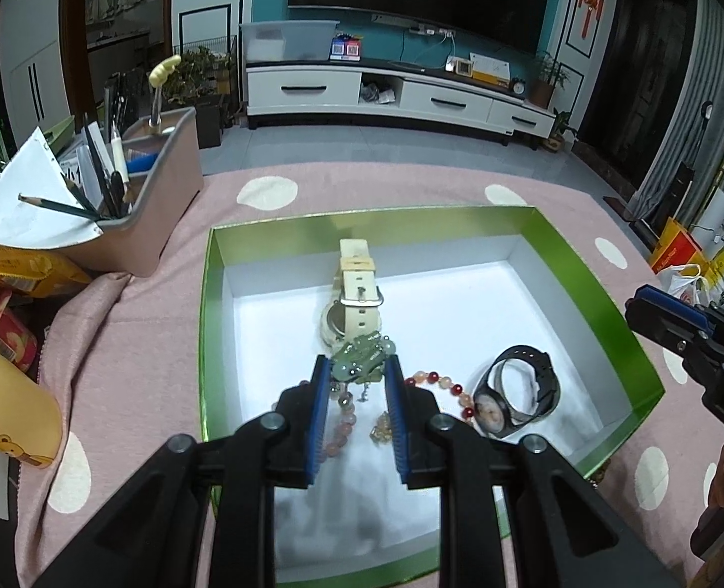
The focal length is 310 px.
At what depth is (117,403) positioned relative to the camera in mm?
158

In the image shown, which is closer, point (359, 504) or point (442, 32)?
point (359, 504)

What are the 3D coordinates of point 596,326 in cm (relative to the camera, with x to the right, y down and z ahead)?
(19.2, 2.9, 19.6)

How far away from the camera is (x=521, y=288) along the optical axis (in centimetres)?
27.7

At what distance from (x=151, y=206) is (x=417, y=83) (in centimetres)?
167.0

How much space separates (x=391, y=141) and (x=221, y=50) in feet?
3.827

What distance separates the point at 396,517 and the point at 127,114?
437 mm

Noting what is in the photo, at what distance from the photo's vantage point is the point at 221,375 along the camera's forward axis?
5.86 inches

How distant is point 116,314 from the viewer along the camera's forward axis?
0.661 ft

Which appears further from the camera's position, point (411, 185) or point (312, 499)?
point (411, 185)

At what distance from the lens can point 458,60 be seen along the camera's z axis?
147.5 cm

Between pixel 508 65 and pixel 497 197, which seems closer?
pixel 497 197

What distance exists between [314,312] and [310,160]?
1.238 meters

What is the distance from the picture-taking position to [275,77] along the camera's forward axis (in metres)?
1.229

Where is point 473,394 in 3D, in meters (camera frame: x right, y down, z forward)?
(0.077, 0.069, 0.192)

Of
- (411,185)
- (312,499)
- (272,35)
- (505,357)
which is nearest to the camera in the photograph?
(312,499)

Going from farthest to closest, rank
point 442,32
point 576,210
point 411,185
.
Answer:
point 442,32 > point 576,210 > point 411,185

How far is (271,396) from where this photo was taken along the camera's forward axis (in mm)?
186

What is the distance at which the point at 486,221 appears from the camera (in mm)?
244

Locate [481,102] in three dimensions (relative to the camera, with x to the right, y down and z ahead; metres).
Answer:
(0.742, -1.164, 1.504)

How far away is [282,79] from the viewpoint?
4.083 ft

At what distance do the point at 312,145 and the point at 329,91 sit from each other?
1.131ft

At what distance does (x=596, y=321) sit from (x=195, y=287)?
0.336 metres
